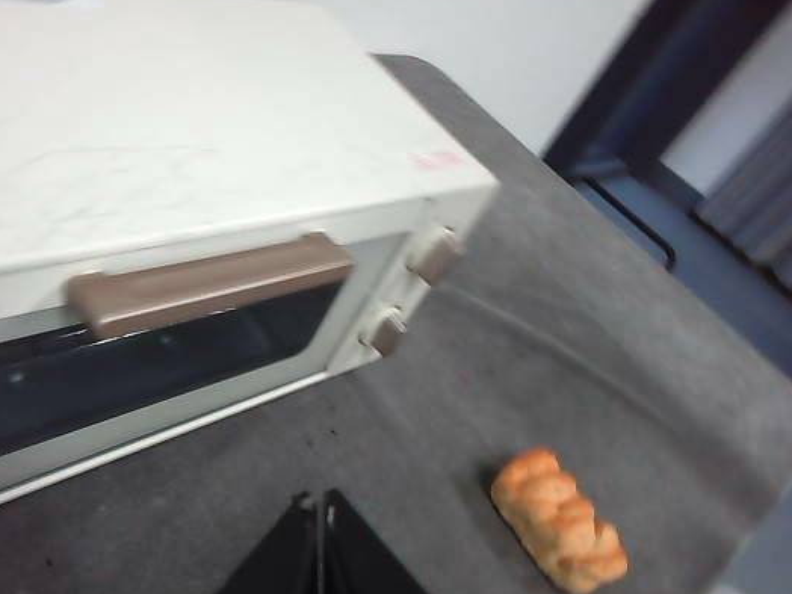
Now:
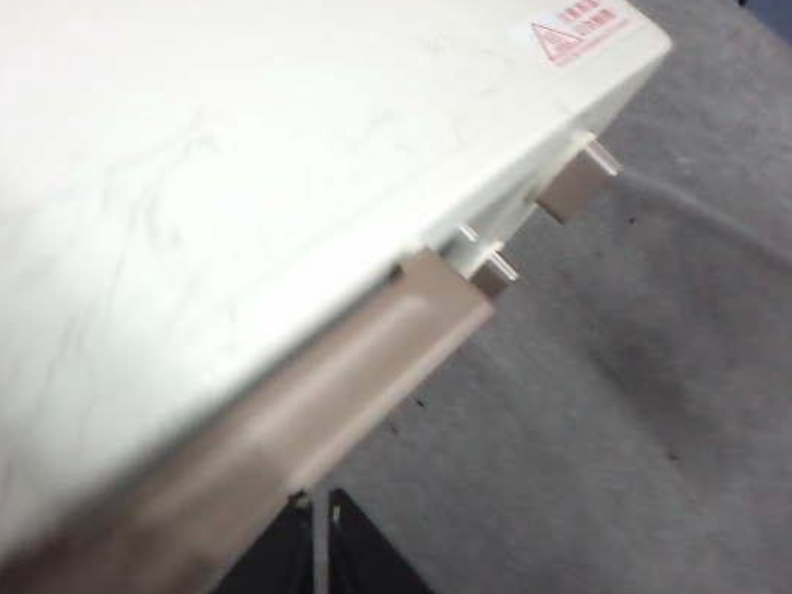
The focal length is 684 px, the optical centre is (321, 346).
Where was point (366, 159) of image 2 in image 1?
[296, 177]
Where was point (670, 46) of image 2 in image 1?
[497, 184]
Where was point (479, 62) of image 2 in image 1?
[372, 159]
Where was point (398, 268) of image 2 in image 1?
[306, 235]
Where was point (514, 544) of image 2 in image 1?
[387, 539]
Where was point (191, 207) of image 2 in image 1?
[200, 169]
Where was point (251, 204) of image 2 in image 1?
[231, 177]
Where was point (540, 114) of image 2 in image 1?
[401, 186]
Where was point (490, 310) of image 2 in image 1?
[352, 264]
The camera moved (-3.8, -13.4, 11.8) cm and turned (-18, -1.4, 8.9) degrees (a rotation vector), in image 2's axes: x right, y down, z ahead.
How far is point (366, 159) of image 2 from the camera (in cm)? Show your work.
Match in image 1: (296, 177)
Lens distortion: small
Corrected for the turn = (296, 177) rotated by (18, 1.4, -8.9) degrees = (263, -72)
Shift in y = -72 − 159 = -231 px
Pixels from centre = -72 − 346 = -418 px
Depth = (focal length × move down − pixels from centre × move ahead) ÷ shift = (684 × (-13.4) − (-418) × 11.8) ÷ (-231) = (-9165.6 − (-4932.4)) ÷ (-231) = -4233.2 ÷ (-231) = 18.3 cm
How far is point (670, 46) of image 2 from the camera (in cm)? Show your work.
Match in image 1: (497, 184)
Lens distortion: small
Corrected for the turn = (497, 184) rotated by (18, 1.4, -8.9) degrees = (492, -104)
Shift in x = 492 − 670 = -178 px
Pixels from centre = 492 − 321 = 171 px
Depth = (focal length × move right − pixels from centre × move ahead) ÷ shift = (684 × (-3.8) − 171 × 11.8) ÷ (-178) = (-2599.2 − 2017.8) ÷ (-178) = -4617 ÷ (-178) = 25.9 cm
